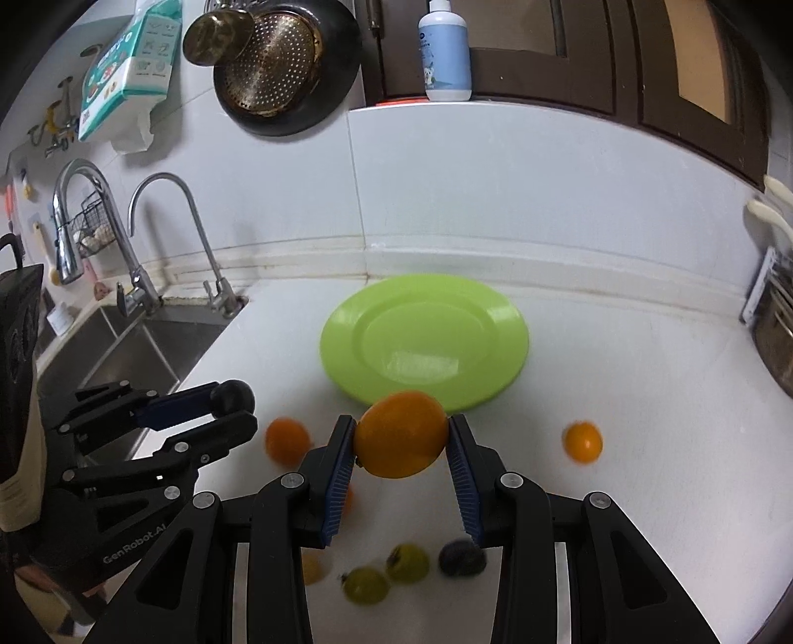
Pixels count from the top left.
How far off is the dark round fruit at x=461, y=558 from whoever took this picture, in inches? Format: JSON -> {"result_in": 5.8}
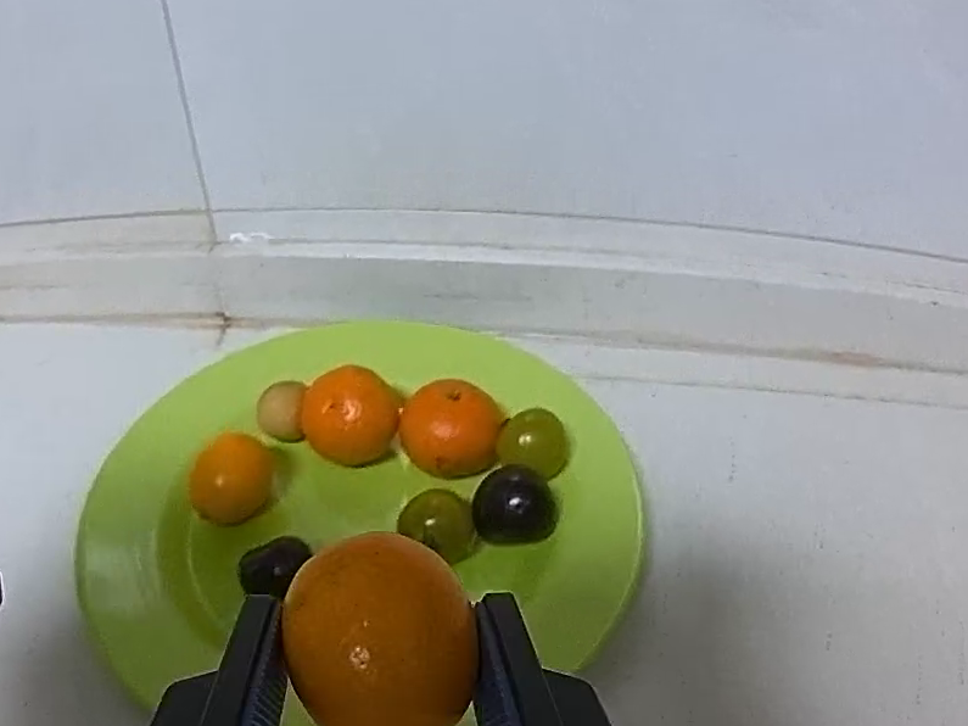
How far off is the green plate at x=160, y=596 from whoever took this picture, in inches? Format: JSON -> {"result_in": 10.5}
